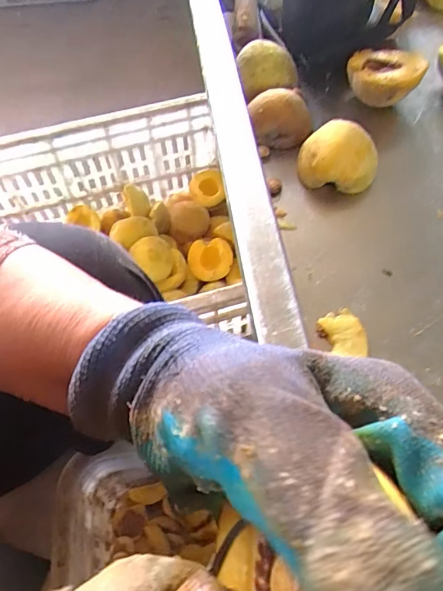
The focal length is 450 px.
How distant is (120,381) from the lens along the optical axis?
0.151 m

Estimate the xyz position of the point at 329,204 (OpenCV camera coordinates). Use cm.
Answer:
(8.8, -7.5, 36.9)

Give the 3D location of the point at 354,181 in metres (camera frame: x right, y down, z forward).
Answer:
(0.105, -0.090, 0.358)

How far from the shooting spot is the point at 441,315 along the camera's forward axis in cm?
30.4

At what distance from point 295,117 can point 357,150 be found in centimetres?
7.1

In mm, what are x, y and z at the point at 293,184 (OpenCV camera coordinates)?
(60, -92, 373)

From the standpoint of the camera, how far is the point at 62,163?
0.668 m

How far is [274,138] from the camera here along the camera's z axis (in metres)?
0.394

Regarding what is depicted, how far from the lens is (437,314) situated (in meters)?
0.305

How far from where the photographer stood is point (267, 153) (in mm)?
395

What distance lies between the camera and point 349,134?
35.3cm

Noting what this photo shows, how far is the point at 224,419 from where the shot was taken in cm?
10.2

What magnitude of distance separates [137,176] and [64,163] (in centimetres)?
11.9

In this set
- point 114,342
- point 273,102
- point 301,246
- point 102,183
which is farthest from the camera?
point 102,183

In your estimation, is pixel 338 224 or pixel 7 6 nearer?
pixel 338 224

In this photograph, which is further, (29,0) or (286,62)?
(29,0)

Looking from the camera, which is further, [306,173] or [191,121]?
[191,121]

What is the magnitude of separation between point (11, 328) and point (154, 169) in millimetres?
599

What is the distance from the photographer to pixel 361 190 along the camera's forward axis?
36.5 cm

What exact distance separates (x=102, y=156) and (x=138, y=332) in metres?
0.587

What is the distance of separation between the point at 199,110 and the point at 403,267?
456 millimetres

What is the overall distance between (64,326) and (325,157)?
0.850 feet

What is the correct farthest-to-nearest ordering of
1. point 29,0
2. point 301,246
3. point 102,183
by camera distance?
point 29,0
point 102,183
point 301,246
